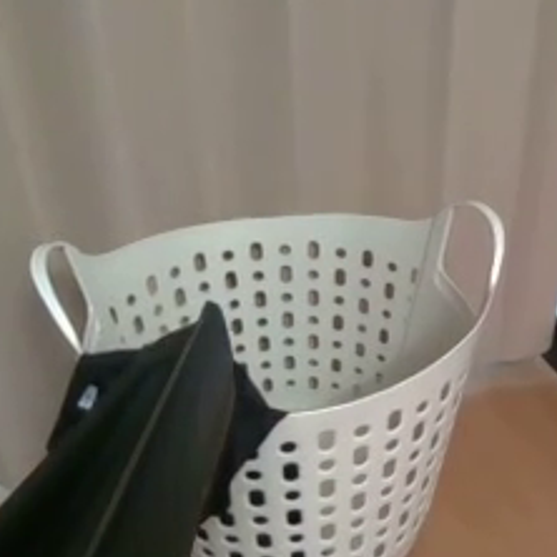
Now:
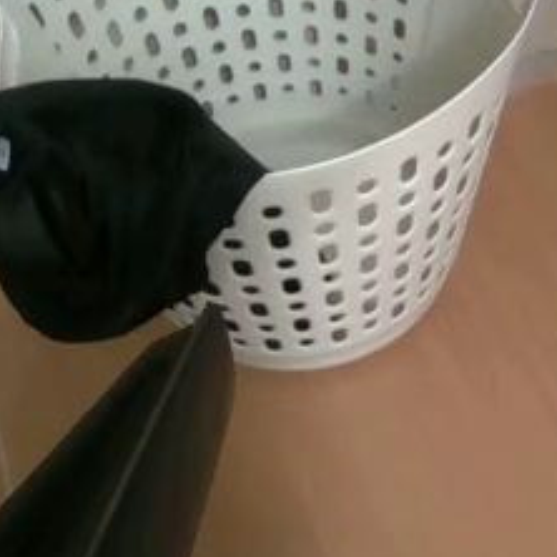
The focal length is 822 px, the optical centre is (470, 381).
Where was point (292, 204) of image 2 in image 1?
[304, 441]
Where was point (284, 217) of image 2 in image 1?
[297, 451]
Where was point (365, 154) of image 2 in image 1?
[362, 403]
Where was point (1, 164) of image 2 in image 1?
[86, 404]
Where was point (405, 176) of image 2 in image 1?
[391, 425]
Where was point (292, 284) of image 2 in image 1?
[295, 516]
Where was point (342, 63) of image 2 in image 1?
[336, 363]
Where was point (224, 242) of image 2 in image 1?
[246, 472]
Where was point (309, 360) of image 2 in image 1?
out of view
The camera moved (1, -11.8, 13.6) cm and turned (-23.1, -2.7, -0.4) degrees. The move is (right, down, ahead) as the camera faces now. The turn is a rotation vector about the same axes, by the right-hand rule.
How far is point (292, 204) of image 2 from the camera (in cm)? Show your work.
In image 1: (304, 441)
Lens distortion: small
Corrected for the turn = (304, 441) rotated by (23.1, 2.7, 0.4) degrees = (337, 99)
Parallax in y = 99 − 204 = -105 px
Pixels from centre = 99 − 381 = -282 px
Depth = (focal length × move down − pixels from centre × move ahead) / parallax = (822 × (-11.8) − (-282) × 13.6) / (-105) = (-9699.6 − (-3835.2)) / (-105) = -5864.4 / (-105) = 55.9 cm
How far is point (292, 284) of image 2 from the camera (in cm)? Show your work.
In image 1: (295, 516)
Lens distortion: small
Corrected for the turn = (295, 516) rotated by (23.1, 2.7, 0.4) degrees = (333, 179)
Parallax in y = 179 − 284 = -105 px
Pixels from centre = 179 − 381 = -202 px
Depth = (focal length × move down − pixels from centre × move ahead) / parallax = (822 × (-11.8) − (-202) × 13.6) / (-105) = (-9699.6 − (-2747.2)) / (-105) = -6952.4 / (-105) = 66.2 cm
